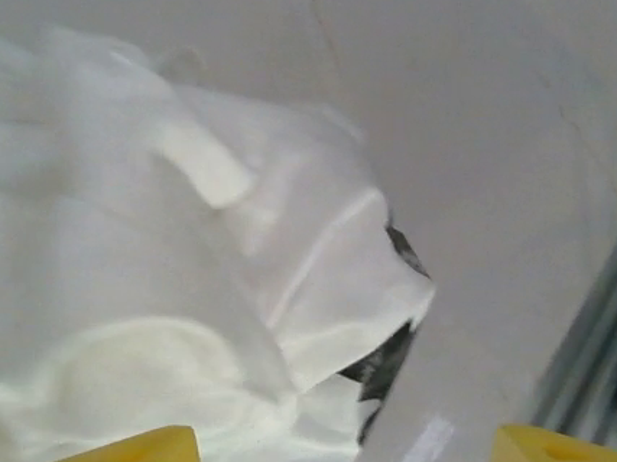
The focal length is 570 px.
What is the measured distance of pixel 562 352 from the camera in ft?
1.11

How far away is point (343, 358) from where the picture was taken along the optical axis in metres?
0.23

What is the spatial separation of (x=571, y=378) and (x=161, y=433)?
311mm

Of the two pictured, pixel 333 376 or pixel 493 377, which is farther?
pixel 493 377

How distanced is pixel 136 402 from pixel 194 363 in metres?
0.02

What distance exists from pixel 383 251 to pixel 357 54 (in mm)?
188

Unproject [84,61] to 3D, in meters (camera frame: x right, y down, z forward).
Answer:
(-0.074, -0.056, 0.193)

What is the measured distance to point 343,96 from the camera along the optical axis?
357 millimetres

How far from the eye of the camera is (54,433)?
169 millimetres

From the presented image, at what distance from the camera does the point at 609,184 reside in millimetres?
409

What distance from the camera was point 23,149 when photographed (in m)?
0.25

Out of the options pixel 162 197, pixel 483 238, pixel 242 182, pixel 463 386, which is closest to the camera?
pixel 162 197

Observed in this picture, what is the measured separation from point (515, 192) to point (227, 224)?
0.23 m

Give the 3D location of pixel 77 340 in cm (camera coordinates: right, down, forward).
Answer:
(-6.2, 2.9, 15.4)

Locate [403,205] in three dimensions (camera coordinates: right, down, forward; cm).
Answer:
(5.8, -1.5, 34.1)

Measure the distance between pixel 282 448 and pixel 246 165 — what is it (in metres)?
0.13

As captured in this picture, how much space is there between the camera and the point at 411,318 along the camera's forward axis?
0.24 metres

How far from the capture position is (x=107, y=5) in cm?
32.6

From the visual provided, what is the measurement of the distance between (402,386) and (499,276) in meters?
0.10

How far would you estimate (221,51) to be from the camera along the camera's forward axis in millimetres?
340

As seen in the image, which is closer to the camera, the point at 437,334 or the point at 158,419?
the point at 158,419

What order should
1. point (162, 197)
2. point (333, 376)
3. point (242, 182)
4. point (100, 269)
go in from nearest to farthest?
point (100, 269) → point (162, 197) → point (242, 182) → point (333, 376)
